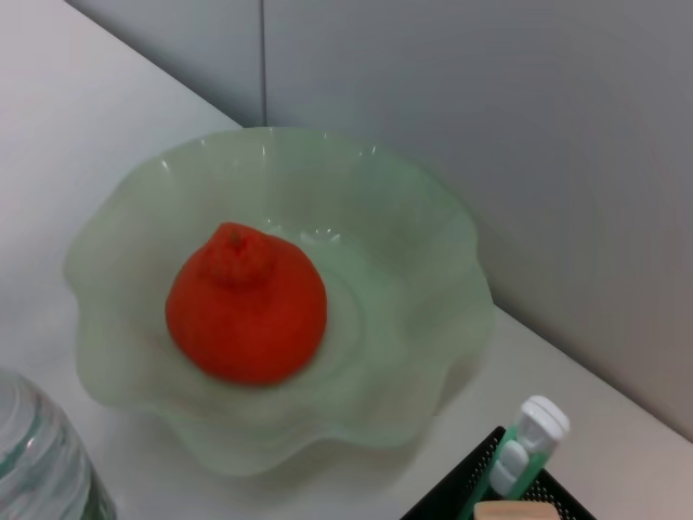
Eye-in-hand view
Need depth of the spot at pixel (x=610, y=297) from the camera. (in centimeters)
Roughly 35.4cm from the viewpoint.
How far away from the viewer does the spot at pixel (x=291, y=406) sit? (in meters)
About 0.343m.
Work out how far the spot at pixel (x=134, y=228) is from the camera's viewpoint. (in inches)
Close to 14.1in.
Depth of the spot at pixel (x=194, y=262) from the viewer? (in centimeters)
I'd say 33.5cm.
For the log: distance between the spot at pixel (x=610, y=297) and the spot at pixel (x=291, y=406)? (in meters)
Estimated: 0.179m.
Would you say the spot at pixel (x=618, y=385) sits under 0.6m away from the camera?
yes
